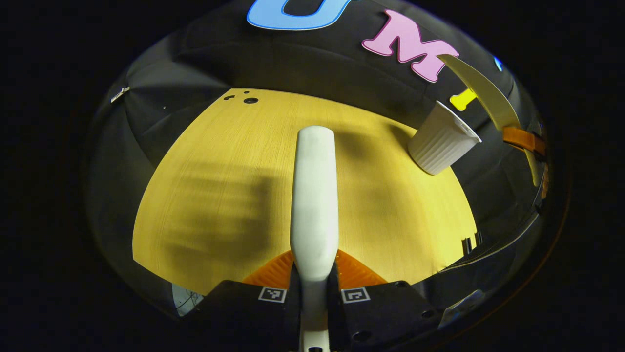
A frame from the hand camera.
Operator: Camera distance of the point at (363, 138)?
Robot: About 18.5 inches.
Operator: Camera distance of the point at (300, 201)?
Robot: About 4.4 inches.
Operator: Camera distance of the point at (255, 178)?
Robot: About 11.6 inches.
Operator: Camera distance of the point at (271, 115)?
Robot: About 17.3 inches.
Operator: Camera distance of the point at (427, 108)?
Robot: About 20.5 inches.
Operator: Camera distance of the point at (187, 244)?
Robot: About 7.2 inches.
